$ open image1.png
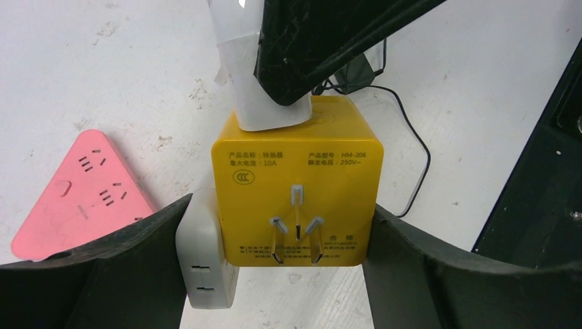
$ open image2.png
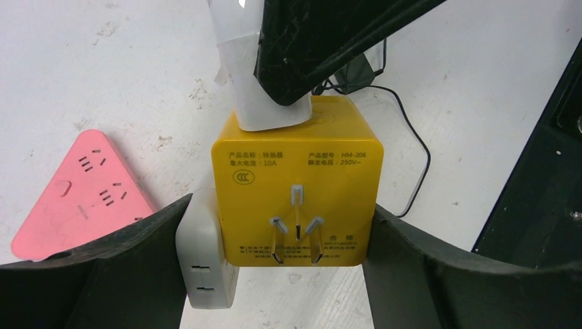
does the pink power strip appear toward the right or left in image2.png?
left
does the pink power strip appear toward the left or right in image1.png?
left
